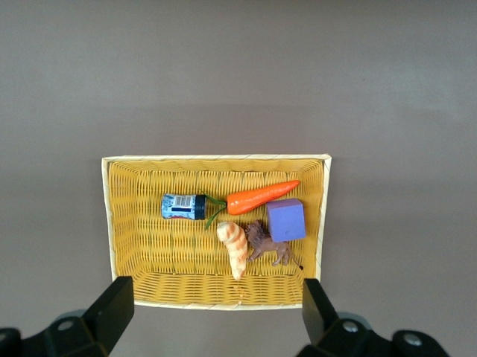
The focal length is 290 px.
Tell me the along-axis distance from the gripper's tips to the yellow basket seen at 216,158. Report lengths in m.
The yellow basket seen at 216,158 is 0.298 meters ahead.

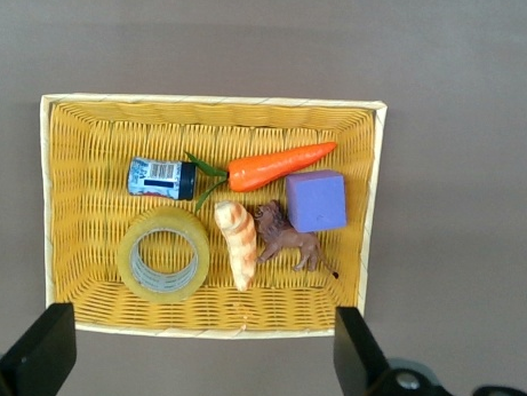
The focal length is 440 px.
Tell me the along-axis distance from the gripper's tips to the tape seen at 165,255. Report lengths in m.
The tape seen at 165,255 is 0.393 meters ahead.

